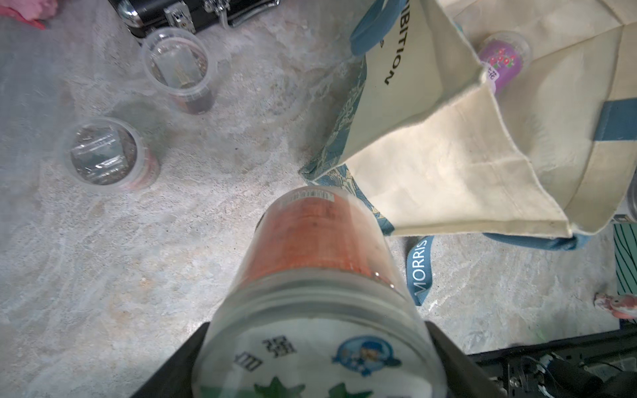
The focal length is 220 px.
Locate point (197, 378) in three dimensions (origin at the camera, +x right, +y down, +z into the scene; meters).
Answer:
(-0.036, 0.050, 0.068)

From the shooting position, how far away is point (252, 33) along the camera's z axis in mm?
320

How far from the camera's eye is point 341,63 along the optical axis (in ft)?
1.156

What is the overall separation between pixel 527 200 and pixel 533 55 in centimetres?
26.5

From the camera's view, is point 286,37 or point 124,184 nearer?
point 124,184

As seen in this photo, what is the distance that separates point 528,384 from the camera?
1.296 ft

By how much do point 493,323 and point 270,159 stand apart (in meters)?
0.477

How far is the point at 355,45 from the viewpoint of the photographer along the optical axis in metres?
0.205

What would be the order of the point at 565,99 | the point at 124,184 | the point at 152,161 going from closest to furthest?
the point at 124,184 < the point at 152,161 < the point at 565,99

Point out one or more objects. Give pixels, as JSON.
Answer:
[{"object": "carrot seed jar", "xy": [320, 262]}]

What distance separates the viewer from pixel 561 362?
0.408m

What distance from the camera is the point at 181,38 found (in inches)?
9.37

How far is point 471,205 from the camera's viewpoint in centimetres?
19.0

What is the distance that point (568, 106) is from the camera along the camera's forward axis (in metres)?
0.272

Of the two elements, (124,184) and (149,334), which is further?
(149,334)

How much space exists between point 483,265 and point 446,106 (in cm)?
38.5

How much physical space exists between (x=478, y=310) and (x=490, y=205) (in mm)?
323

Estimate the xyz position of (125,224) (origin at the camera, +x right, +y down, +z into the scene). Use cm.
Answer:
(-23.1, 2.4, 27.3)
